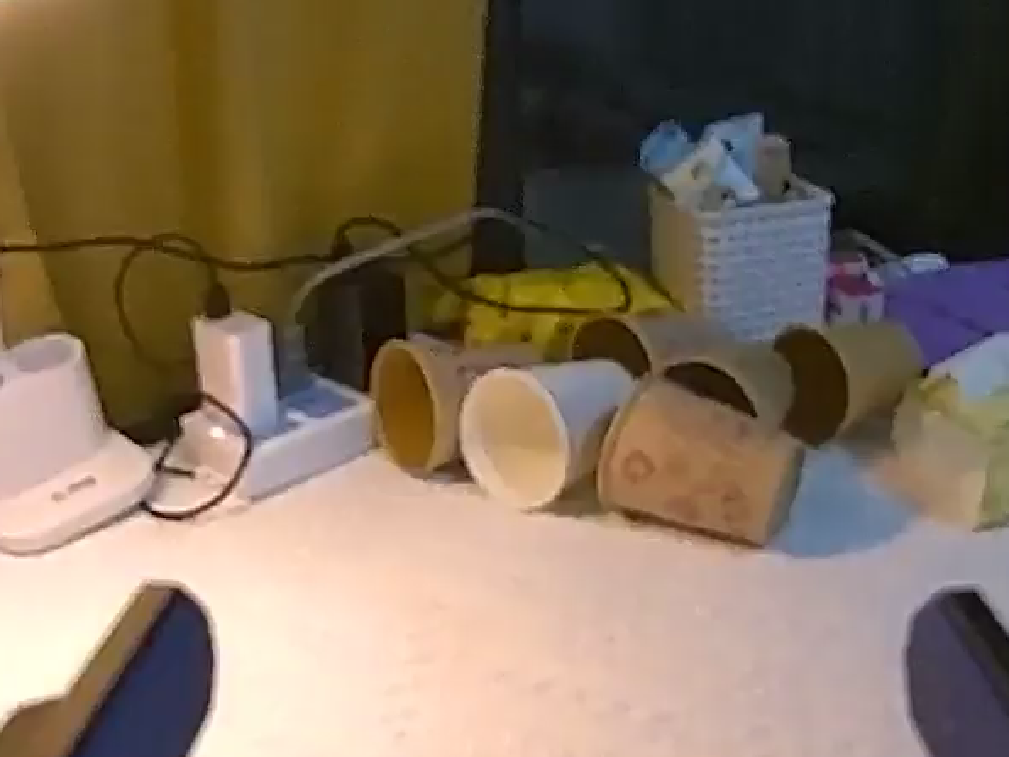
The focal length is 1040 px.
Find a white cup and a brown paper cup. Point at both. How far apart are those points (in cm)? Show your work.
White cup: pixel (535, 425), depth ≈ 51.8 cm
Brown paper cup: pixel (694, 464), depth ≈ 47.9 cm
Offset across the image ≈ 7.6 cm
Depth offset = 51.8 - 47.9 = 3.9 cm
Total distance = sqrt(offset across the image^2 + depth offset^2) = sqrt(7.6^2 + 3.9^2) = 8.5 cm
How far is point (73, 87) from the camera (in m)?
0.51
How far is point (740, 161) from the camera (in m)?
0.67
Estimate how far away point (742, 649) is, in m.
0.42
